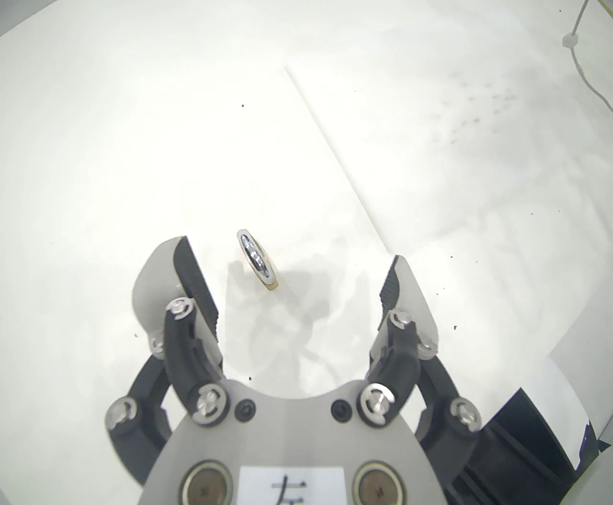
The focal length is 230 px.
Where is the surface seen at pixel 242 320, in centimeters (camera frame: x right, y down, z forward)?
(-4.4, 5.4, 18.0)

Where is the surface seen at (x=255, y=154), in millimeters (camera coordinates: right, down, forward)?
(-37, -85, 195)

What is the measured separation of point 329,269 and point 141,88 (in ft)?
0.761

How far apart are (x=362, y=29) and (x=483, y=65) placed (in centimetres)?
13.7

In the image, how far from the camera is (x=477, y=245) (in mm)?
203

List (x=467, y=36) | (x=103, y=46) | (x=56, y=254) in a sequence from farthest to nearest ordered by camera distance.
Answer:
(x=467, y=36) > (x=103, y=46) > (x=56, y=254)

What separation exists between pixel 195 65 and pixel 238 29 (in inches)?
2.26

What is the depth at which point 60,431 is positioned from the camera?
158 millimetres

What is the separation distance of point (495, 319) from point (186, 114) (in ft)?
1.087

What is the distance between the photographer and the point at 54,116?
0.605 ft

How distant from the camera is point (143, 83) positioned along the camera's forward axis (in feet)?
0.638

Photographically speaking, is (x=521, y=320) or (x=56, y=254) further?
(x=521, y=320)

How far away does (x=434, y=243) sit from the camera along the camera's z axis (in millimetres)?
199

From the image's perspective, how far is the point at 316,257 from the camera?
0.190 meters

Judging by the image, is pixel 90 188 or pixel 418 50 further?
pixel 418 50

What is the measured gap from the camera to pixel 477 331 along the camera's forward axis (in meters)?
0.196

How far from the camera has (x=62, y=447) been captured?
0.514 ft

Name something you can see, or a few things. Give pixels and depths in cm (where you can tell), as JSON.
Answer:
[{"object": "small brass padlock", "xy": [256, 260], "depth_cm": 14.9}, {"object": "white cable", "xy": [570, 41]}]
